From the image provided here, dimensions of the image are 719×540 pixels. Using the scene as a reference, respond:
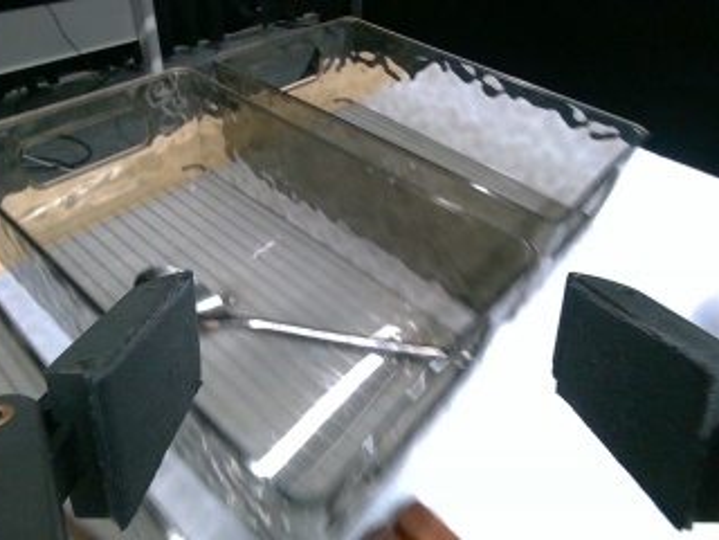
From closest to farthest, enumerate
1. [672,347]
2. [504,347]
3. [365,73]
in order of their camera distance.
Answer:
[672,347] < [504,347] < [365,73]

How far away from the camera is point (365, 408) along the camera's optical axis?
0.797ft

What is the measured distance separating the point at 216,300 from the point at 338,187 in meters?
0.095

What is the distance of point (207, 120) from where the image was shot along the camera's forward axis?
0.337 meters

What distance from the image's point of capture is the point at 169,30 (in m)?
2.177

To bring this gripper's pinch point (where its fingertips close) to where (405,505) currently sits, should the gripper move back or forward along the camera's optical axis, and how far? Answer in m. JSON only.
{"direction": "forward", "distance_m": 0.089}

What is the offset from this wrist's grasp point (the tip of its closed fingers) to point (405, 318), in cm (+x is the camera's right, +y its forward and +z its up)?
(2.3, 17.4, -2.1)

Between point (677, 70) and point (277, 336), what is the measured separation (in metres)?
0.942

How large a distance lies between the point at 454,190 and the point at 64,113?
22.8cm

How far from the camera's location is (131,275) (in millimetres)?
284

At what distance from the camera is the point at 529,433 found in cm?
24.5

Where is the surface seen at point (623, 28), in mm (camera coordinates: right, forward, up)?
(477, 902, 438)

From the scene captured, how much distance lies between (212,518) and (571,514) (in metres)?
0.156

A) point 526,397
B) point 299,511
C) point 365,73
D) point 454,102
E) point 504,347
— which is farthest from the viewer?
point 365,73

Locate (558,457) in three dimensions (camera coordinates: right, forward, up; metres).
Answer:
(0.095, 0.238, -0.090)

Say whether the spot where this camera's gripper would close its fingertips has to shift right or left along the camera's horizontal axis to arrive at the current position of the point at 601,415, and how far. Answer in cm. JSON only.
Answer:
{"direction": "right", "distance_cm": 3.8}

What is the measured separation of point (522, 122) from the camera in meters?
0.380

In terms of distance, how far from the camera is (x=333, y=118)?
0.956ft

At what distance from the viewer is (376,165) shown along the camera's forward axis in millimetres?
285

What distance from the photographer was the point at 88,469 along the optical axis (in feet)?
0.214

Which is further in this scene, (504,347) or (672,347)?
(504,347)

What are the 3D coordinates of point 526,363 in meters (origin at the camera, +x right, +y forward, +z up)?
(0.093, 0.276, -0.052)

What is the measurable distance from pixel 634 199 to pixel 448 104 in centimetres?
17.0

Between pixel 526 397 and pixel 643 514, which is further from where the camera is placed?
pixel 526 397

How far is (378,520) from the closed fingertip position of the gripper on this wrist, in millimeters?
136

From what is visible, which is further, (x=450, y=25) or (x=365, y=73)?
(x=450, y=25)

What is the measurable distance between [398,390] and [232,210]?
173 millimetres
